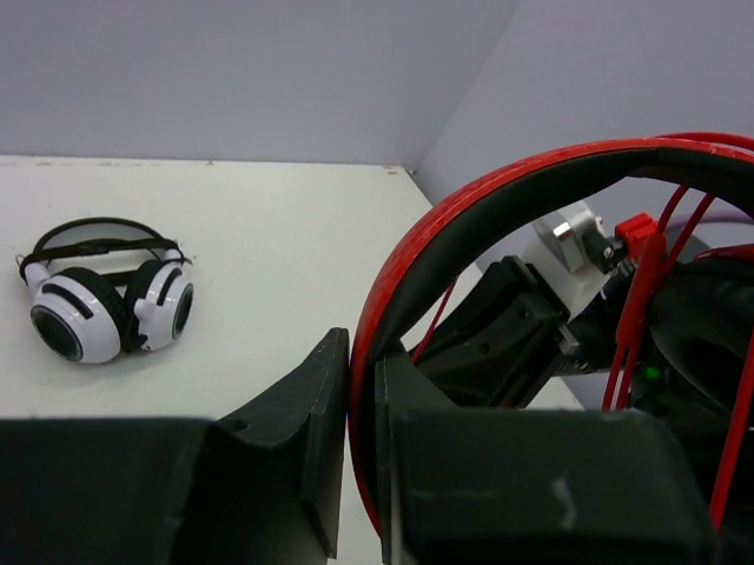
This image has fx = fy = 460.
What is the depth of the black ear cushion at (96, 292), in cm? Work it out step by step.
True size ≈ 7.7 cm
Opposite edges: (71, 267), (128, 323)
Size in the image = √((128 - 71)² + (323 - 267)²) = 80 px
Distance from the camera = focal length · true size / size in the image = 460 · 7.7 / 80 = 44.3 cm
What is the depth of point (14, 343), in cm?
46.2
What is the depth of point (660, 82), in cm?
68.4
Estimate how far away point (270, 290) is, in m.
0.651
